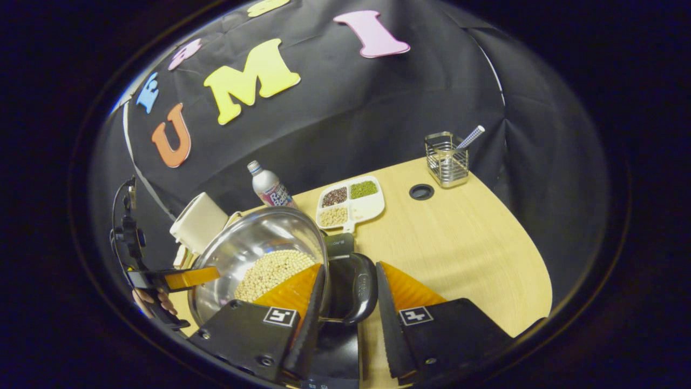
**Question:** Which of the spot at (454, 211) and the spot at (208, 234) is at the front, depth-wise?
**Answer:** The spot at (454, 211)

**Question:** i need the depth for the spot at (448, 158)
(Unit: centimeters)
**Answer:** Around 31.1 cm

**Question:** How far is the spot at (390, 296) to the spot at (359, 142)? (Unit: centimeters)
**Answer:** Around 55.4 cm

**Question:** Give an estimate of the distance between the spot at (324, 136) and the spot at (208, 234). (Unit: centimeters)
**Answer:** Around 58.2 cm

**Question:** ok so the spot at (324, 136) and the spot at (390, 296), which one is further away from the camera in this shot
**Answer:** The spot at (324, 136)

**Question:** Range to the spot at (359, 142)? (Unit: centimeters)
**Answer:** Around 56.3 cm

